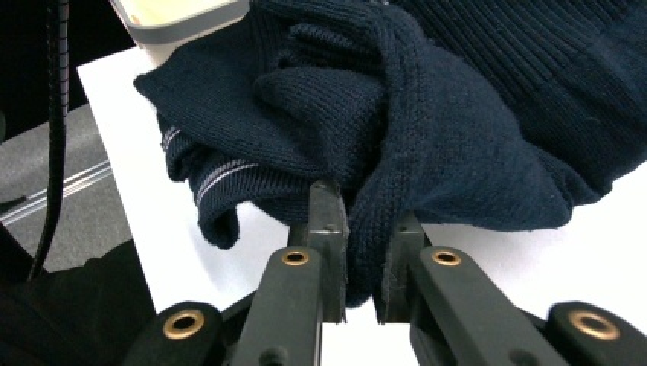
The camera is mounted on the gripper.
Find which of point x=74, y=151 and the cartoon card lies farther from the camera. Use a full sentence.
No cartoon card in view, so I can't say.

